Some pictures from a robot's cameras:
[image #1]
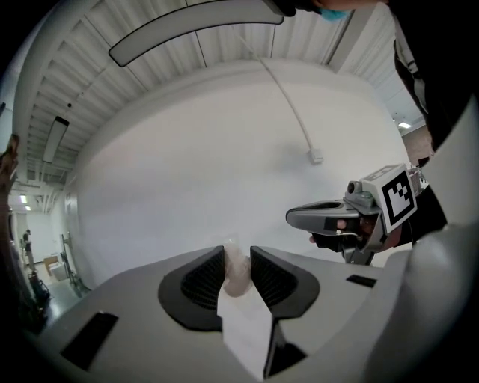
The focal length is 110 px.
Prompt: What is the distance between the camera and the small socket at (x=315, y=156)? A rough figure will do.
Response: about 59 cm

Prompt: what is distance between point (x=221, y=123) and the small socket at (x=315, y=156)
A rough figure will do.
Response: about 64 cm

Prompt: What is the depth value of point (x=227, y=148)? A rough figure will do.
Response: about 67 cm

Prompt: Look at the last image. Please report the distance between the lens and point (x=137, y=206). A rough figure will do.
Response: about 68 cm

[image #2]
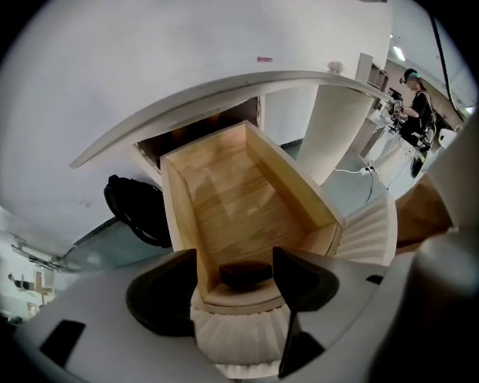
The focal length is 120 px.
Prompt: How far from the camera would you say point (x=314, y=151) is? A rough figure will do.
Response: about 61 cm

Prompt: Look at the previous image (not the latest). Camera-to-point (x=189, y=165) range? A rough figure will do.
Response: about 68 cm

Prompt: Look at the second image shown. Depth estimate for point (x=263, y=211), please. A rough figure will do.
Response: about 24 cm

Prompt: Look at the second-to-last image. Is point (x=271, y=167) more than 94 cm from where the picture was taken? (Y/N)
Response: N

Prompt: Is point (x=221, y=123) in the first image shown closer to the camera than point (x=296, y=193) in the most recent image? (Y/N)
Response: N

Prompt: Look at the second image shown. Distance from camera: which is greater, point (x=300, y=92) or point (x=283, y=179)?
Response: point (x=300, y=92)

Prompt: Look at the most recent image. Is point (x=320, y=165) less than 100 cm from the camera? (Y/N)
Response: Y

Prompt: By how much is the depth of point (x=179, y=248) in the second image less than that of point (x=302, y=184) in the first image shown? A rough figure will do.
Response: 48 cm

